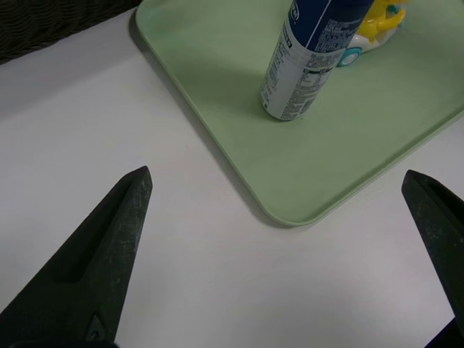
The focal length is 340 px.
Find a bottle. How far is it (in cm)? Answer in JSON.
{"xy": [322, 24], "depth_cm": 20.8}
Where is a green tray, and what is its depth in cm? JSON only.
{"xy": [305, 160], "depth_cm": 31.6}
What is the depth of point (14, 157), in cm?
27.5
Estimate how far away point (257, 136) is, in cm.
31.5
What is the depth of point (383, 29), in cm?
32.5
